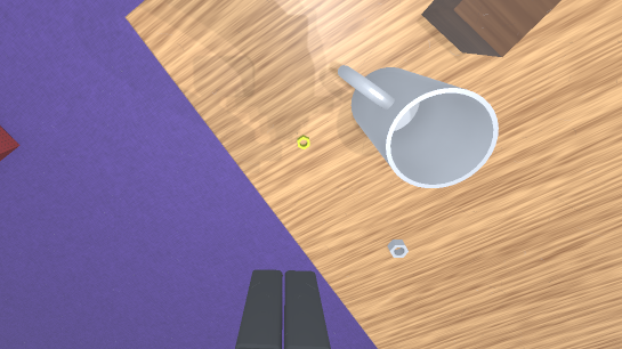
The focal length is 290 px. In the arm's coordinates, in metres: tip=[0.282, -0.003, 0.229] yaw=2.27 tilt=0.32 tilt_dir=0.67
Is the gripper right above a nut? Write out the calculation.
Nut: pixel (306, 145)
Going straight down, the gripper lands at: (287, 119)
Offset right in the picture ≈ 0.020 m
Offset up in the picture ≈ -0.026 m
Picture right, in the arm's axes = (cos(yaw), sin(yaw)) = (cos(2.27), sin(2.27)) = (-0.644, 0.765)
Picture up, in the arm's axes = (-sin(yaw), cos(yaw)) = (-0.765, -0.644)
Move = offset right × picture right + offset up × picture up = 0.020 × (-0.644, 0.765) + (-0.026) × (-0.765, -0.644) = (0.007, 0.032) m
Goal = tip + move = (0.282, -0.003) + (0.007, 0.032) = (0.289, 0.029) m
Distance to move = √(0.007² + 0.032²) = 0.033 m
Lined up (within 0.02 m)? 0.033 ≥ 0.02, so no
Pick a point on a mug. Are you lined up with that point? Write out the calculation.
Mug: pixel (428, 129)
Going straight down, the gripper lands at: (287, 119)
Offset right in the picture ≈ 0.127 m
Offset up in the picture ≈ 0.005 m (measured parallel to the ground, though from here the point appears below the landing spot)
Picture right, in the arm's axes = (cos(yaw), sin(yaw)) = (cos(2.27), sin(2.27)) = (-0.644, 0.765)
Picture up, in the arm's axes = (-sin(yaw), cos(yaw)) = (-0.765, -0.644)
Move = offset right × picture right + offset up × picture up = 0.127 × (-0.644, 0.765) + 0.005 × (-0.765, -0.644) = (-0.086, 0.094) m
Goal = tip + move = (0.282, -0.003) + (-0.086, 0.094) = (0.196, 0.091) m
Distance to move = √((-0.086)² + 0.094²) = 0.127 m
Lined up (within 0.02 m)? 0.127 ≥ 0.02, so no
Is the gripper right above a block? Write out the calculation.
Block: pixel (495, 0)
Going straight down, the gripper lands at: (287, 119)
Offset right in the picture ≈ 0.148 m
Offset up in the picture ≈ 0.107 m
Picture right, in the arm's axes = (cos(yaw), sin(yaw)) = (cos(2.27), sin(2.27)) = (-0.644, 0.765)
Picture up, in the arm's axes = (-sin(yaw), cos(yaw)) = (-0.765, -0.644)
Move = offset right × picture right + offset up × picture up = 0.148 × (-0.644, 0.765) + 0.107 × (-0.765, -0.644) = (-0.177, 0.044) m
Goal = tip + move = (0.282, -0.003) + (-0.177, 0.044) = (0.105, 0.041) m
Distance to move = √((-0.177)² + 0.044²) = 0.182 m
Lined up (within 0.02 m)? 0.182 ≥ 0.02, so no
